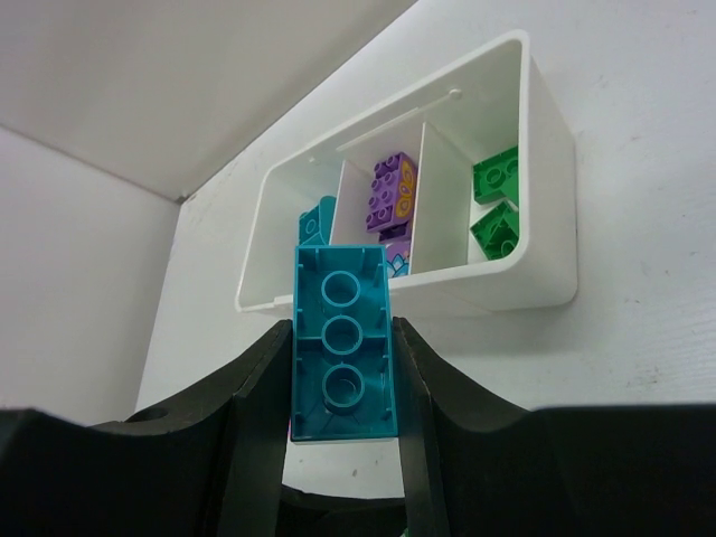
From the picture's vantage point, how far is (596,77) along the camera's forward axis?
11.90 inches

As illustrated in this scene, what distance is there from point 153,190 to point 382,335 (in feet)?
2.951

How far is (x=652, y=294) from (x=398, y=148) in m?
0.201

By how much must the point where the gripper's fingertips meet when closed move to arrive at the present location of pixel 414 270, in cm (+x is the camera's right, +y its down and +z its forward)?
(3.9, -2.0, 12.8)

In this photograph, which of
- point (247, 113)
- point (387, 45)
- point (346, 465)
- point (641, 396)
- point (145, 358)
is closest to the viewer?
point (641, 396)

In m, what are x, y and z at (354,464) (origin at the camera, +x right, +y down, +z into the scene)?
(-0.005, 0.153, 0.349)

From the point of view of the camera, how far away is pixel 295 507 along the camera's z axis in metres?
0.230

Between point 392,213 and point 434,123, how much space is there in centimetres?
7.1

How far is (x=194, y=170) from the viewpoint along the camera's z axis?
0.840 meters

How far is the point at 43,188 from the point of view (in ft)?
2.551

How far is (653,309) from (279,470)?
0.218 m

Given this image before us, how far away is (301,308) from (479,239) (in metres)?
0.191

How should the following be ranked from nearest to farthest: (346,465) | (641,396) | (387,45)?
(641,396)
(346,465)
(387,45)

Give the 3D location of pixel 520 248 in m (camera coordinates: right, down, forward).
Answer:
(0.072, -0.010, 0.197)

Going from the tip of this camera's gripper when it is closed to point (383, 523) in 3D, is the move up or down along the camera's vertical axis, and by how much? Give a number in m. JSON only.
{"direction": "down", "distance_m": 0.125}

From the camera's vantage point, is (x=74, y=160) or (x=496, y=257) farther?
(x=74, y=160)

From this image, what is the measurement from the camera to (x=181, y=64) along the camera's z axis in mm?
615

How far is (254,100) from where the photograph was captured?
2.209ft

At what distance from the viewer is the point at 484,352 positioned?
0.298 meters

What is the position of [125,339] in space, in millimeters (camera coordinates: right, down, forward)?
(-434, 126, 813)

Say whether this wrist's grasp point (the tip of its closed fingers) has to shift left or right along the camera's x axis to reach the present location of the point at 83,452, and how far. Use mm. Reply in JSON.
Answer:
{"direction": "left", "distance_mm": 20}

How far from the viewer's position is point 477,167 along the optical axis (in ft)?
1.086

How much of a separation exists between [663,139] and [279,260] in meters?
0.305

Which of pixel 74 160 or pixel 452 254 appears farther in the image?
pixel 74 160

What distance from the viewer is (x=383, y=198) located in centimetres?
34.6

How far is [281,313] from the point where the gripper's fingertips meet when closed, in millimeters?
225

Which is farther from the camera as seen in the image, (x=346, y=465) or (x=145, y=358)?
(x=145, y=358)
